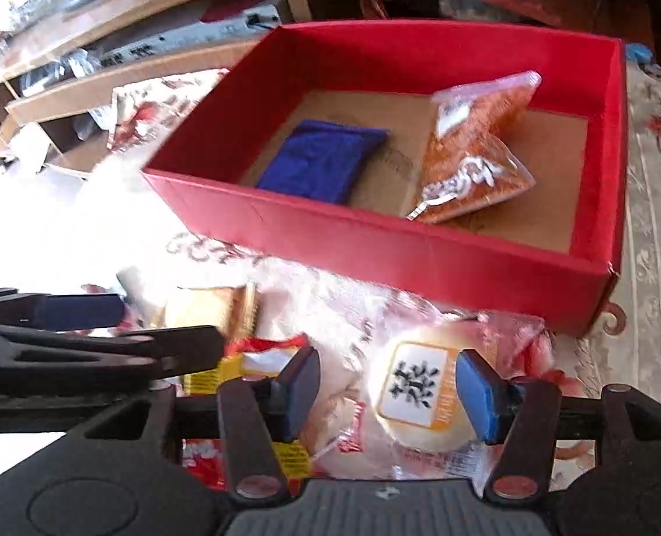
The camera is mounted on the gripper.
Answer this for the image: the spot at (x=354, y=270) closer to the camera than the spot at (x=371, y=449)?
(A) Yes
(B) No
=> (B)
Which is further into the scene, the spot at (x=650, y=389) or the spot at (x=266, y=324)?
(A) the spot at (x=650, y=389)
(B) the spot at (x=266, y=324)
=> (B)
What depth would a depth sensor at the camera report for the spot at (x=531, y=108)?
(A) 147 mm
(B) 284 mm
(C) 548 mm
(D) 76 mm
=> (B)
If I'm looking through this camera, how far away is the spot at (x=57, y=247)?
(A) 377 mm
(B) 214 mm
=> (A)
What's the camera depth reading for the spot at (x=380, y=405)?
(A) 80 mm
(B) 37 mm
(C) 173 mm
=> (C)
